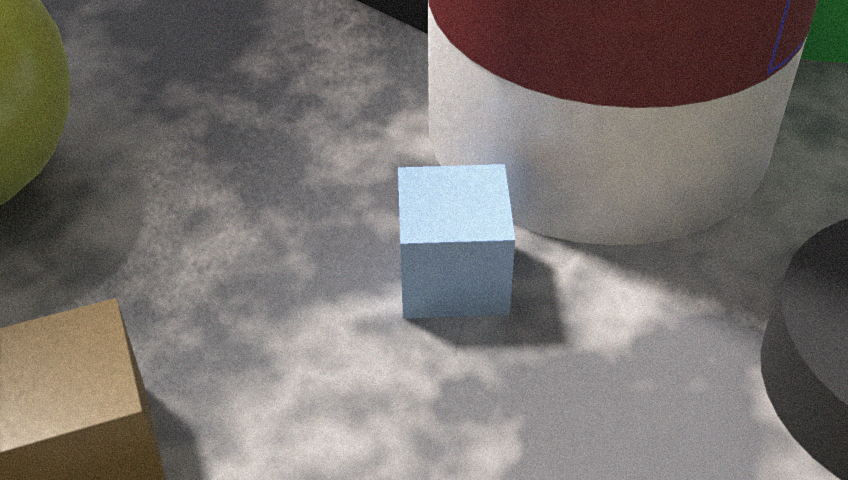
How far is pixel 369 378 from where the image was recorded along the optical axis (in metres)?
0.22

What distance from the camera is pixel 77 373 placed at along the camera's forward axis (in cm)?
18.5

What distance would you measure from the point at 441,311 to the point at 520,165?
0.04 m

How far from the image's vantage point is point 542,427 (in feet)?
0.69

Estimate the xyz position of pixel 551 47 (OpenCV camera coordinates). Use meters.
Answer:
(0.025, -0.038, 0.211)

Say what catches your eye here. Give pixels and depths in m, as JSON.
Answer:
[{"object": "cube", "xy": [455, 241], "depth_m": 0.213}]

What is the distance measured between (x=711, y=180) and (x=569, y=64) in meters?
0.05

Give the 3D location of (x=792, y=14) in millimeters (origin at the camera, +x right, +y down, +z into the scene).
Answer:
(75, -46, 214)

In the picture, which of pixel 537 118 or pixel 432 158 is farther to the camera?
pixel 432 158

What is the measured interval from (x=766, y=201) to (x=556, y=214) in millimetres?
54

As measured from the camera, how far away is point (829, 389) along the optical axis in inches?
7.55

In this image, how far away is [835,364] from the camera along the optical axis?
0.643 feet

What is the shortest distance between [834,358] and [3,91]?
0.17 meters

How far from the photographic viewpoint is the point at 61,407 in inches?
7.08

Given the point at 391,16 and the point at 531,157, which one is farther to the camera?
the point at 391,16

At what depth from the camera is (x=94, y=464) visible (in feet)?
0.60

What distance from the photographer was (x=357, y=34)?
1.003 feet

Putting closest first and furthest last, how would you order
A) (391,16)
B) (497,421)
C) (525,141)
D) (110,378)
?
(110,378)
(497,421)
(525,141)
(391,16)
